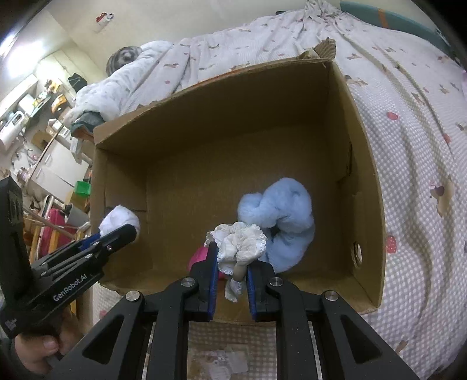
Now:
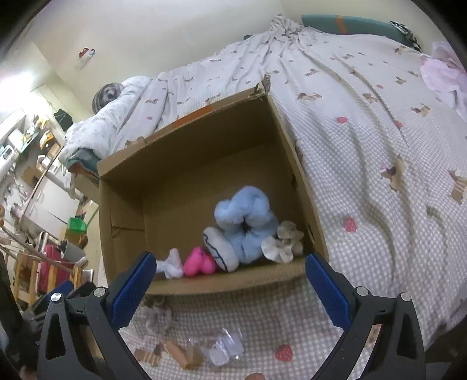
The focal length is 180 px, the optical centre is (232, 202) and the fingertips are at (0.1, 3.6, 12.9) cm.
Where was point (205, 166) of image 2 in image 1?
[228, 141]
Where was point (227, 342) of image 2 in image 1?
[231, 359]
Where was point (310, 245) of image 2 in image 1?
[349, 266]
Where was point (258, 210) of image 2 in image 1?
[298, 213]
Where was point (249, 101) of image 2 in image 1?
[306, 64]
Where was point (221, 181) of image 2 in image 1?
[247, 163]
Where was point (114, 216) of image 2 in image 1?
[110, 193]
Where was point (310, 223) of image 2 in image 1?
[359, 240]
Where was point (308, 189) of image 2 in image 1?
[379, 199]
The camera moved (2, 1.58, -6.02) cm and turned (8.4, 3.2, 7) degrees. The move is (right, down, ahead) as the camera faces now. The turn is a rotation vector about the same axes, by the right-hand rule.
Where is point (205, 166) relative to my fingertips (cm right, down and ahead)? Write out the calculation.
Same point in image 1: (228, 141)
Lens distortion: small
Corrected for the turn = (228, 141) rotated by (-8.4, -3.2, -7) degrees = (213, 170)
Shift in x = 213 - 205 = 8 px, too small to triangulate
Depth: about 29.4 cm
Right of the camera: about -4.5 cm
Down from the camera: about -6.0 cm
From the fingertips = (right, down, depth) - fingertips = (-4.5, -6.0, 29.4) - (0.1, 3.6, 12.9) = (-4.6, -9.6, 16.5) cm
Between the fingers? no
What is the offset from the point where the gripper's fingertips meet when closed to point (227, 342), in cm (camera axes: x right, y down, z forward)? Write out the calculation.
Same point in image 1: (231, 359)
Lens distortion: too large to triangulate
Depth: about 18.0 cm
Right of the camera: about -0.5 cm
Down from the camera: about 17.9 cm
From the fingertips = (right, down, depth) - fingertips = (-0.5, 17.9, 18.0) - (0.1, 3.6, 12.9) = (-0.6, 14.3, 5.1) cm
Between the fingers? no
